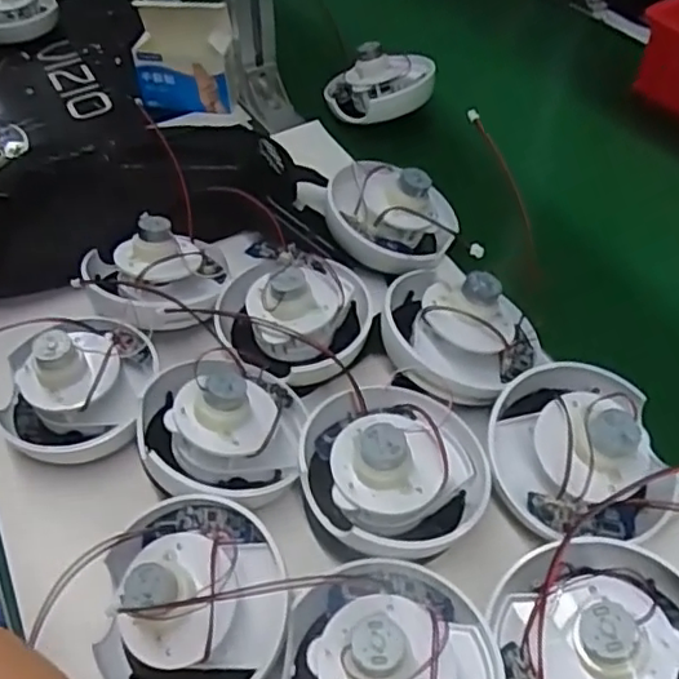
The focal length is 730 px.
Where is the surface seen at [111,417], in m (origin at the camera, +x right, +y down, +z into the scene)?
(-0.144, 0.049, 0.457)

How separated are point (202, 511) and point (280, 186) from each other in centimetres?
29.3

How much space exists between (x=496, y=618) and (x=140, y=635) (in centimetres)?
18.2

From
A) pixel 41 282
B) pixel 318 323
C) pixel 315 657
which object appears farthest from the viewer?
pixel 41 282

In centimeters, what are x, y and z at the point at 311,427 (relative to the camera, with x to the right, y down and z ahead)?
(-1.7, 5.3, 44.1)

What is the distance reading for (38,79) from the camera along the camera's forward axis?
73.5cm

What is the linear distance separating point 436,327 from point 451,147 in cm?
33.7

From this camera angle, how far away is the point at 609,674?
0.337 meters

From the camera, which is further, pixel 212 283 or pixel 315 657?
pixel 212 283

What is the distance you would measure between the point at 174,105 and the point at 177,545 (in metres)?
0.483

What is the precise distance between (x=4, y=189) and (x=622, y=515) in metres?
0.491

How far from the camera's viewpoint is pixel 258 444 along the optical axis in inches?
16.74

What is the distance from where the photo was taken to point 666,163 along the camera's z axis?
0.748 metres

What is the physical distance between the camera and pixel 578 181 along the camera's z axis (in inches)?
33.95

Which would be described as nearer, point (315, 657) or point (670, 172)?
point (315, 657)

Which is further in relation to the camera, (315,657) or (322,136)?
(322,136)

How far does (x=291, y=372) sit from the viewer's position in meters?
0.477

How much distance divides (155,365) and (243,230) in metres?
0.152

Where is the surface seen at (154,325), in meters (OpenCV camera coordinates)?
(-0.126, -0.009, 0.494)

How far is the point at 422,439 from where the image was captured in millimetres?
419

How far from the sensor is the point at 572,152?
87.3 centimetres

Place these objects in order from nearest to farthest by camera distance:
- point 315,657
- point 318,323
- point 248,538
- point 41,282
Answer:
point 315,657, point 248,538, point 318,323, point 41,282

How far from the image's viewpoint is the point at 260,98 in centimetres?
71.8
